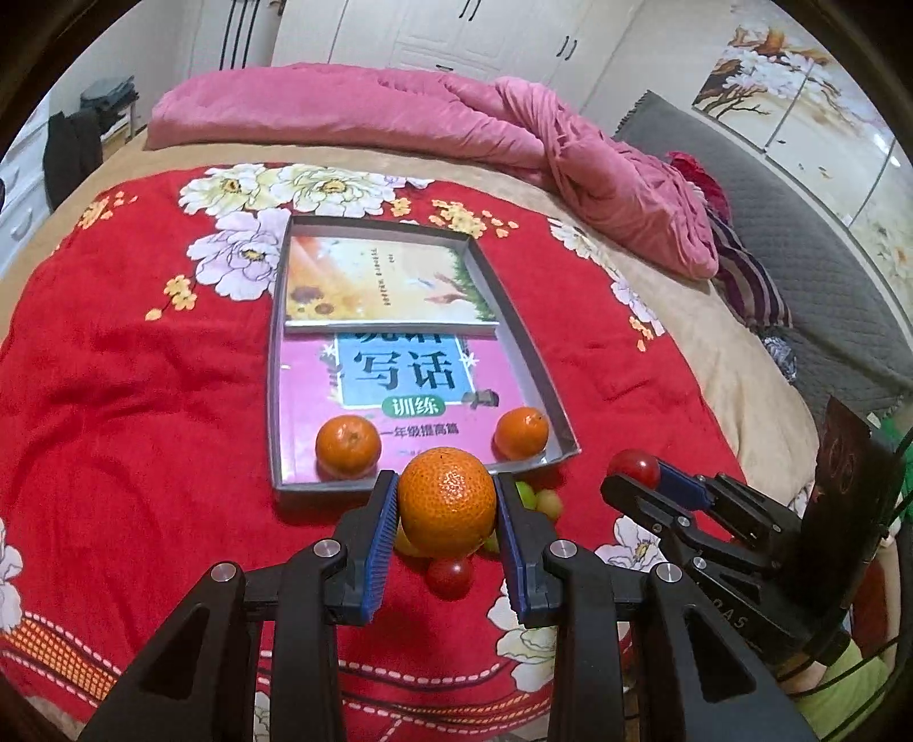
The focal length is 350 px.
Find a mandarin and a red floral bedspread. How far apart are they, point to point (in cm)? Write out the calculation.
Mandarin: pixel (445, 490), depth ≈ 10.2 cm
Red floral bedspread: pixel (176, 452), depth ≈ 18.6 cm
Gap in the image plane ≈ 18.7 cm
Depth gap = 18.6 - 10.2 = 8.4 cm
Straight-line distance = √(gap in the image plane² + depth gap²) = √(18.7² + 8.4²) = 20.5 cm
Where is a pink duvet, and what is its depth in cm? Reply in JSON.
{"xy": [334, 104], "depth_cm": 50.4}
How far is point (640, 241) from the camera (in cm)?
67.6
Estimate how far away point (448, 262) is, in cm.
39.2
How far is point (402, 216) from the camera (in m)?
0.42
